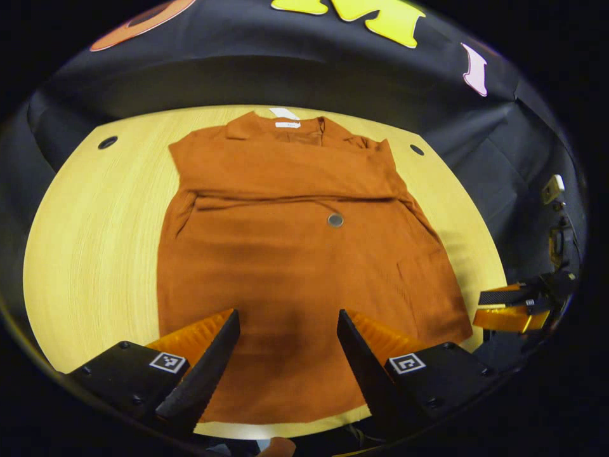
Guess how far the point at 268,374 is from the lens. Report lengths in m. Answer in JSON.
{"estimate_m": 0.144}
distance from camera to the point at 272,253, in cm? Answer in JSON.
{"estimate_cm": 21.9}
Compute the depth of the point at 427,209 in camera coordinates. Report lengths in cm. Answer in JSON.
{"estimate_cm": 36.0}
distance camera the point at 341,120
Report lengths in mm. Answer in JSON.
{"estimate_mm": 487}
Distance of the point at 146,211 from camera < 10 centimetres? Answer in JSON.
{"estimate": false}
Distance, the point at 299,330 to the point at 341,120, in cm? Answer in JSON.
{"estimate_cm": 56.1}
